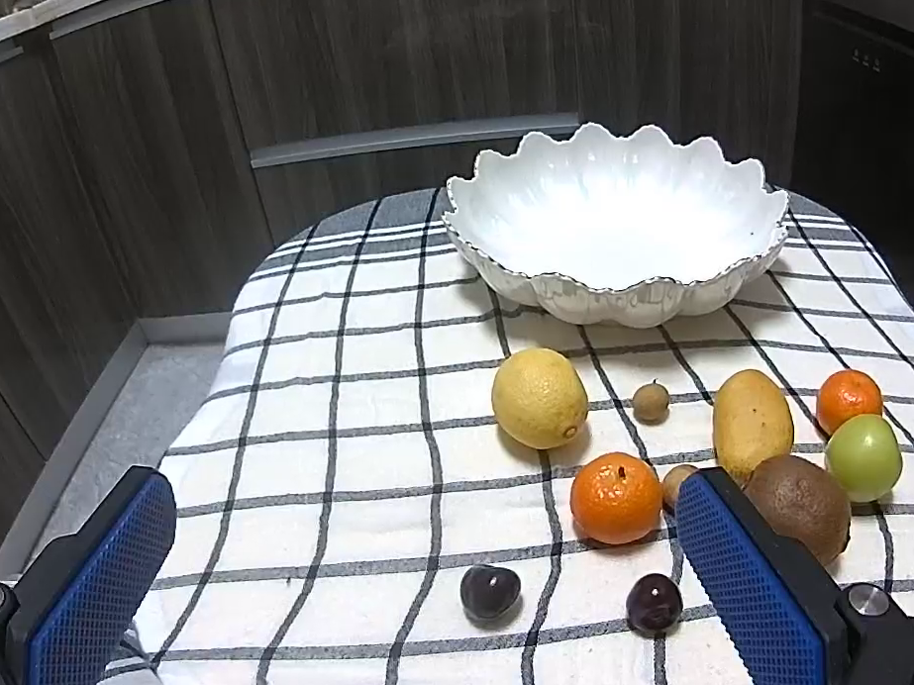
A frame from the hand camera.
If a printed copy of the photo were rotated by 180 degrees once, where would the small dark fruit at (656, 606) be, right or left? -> left
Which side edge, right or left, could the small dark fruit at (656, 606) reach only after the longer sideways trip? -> left
